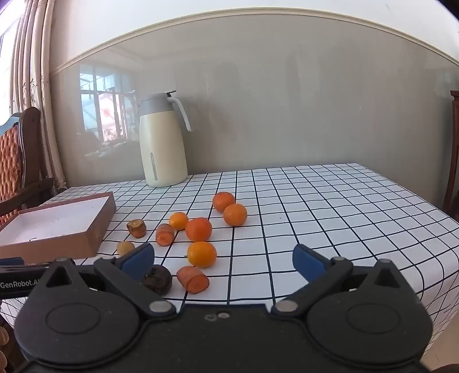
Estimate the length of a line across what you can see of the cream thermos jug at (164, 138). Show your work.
Actual size ≈ 12.5 cm
Opposite edges: (139, 142), (182, 137)
Size in pixels = √((182 - 139)² + (142 - 137)²) = 43 px
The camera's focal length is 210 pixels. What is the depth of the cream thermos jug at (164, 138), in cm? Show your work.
Depth = focal length · actual size / size in pixels = 210 · 12.5 / 43 = 61.0 cm
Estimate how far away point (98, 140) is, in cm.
71.5
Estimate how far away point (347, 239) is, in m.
0.269
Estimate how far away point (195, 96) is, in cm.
64.1
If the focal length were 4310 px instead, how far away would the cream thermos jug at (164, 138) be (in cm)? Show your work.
Depth = focal length · actual size / size in pixels = 4310 · 12.5 / 43 = 1252.9 cm
